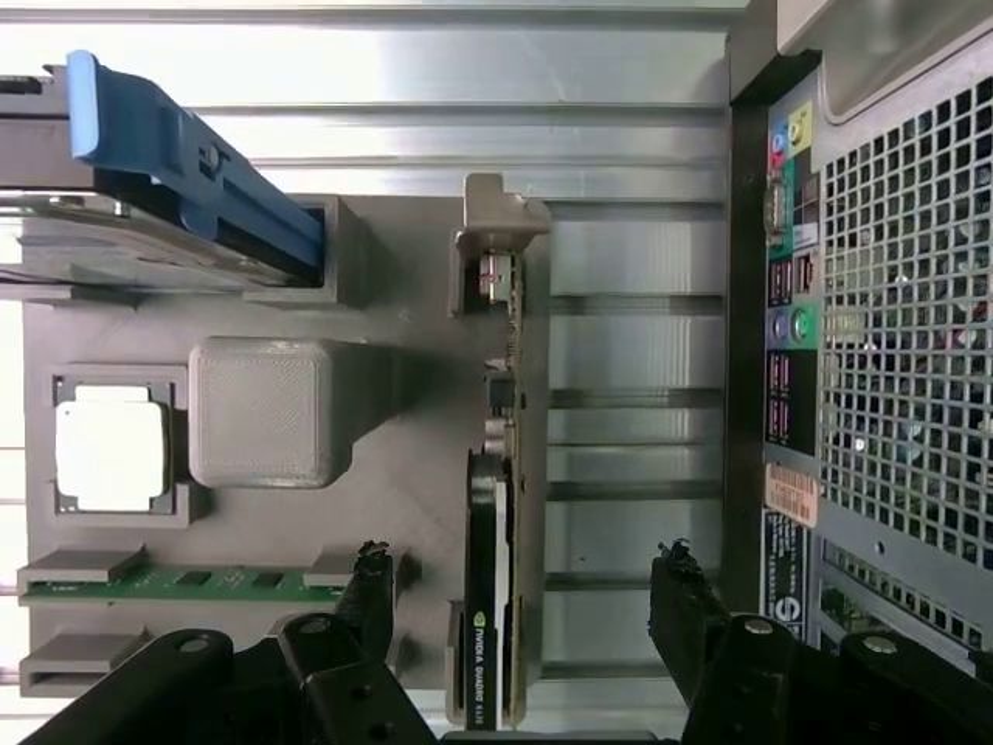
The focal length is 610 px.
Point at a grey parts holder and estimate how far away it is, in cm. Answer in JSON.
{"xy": [281, 407], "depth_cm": 11.3}
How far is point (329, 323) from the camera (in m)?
0.250
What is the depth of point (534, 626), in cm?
25.9
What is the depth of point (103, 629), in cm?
25.3
